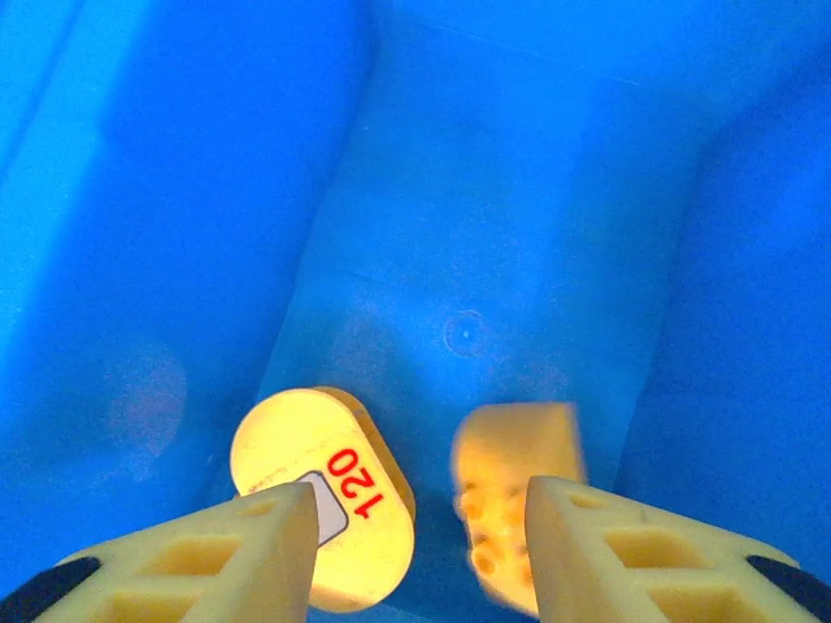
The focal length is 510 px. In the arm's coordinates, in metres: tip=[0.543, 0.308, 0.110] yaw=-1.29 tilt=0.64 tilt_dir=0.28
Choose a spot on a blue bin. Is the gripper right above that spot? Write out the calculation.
Blue bin: pixel (520, 195)
Where the gripper would land: (423, 463)
Offset right in the image: about 0.037 m
Offset up in the image: about 0.093 m
Image right, in the arm's axes = (cos(yaw), sin(yaw)) = (cos(-1.29), sin(-1.29)) = (0.277, -0.961)
Image up, in the arm's axes = (-sin(yaw), cos(yaw)) = (0.961, 0.277)
Move = offset right * image right + offset up * image up = 0.037 * (0.277, -0.961) + 0.093 * (0.961, 0.277) = (0.100, -0.010) m
New position = tip + move = (0.543, 0.308) + (0.100, -0.010) = (0.643, 0.298) m
Distance to move = sqrt(0.100^2 + (-0.010)^2) = 0.100 m
Lined up (within 0.02 m)? 0.100 >= 0.02, so no
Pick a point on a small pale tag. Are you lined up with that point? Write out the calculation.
Small pale tag: pixel (327, 510)
Where the gripper would land: (423, 463)
Offset right in the image: about -0.026 m
Offset up in the image: about -0.009 m
Image right, in the arm's axes = (cos(yaw), sin(yaw)) = (cos(-1.29), sin(-1.29)) = (0.277, -0.961)
Image up, in the arm's axes = (-sin(yaw), cos(yaw)) = (0.961, 0.277)
Move = offset right * image right + offset up * image up = -0.026 * (0.277, -0.961) + (-0.009) * (0.961, 0.277) = (-0.016, 0.022) m
New position = tip + move = (0.543, 0.308) + (-0.016, 0.022) = (0.527, 0.330) m
Distance to move = sqrt((-0.016)^2 + 0.022^2) = 0.027 m
Lined up (within 0.02 m)? 0.027 >= 0.02, so no
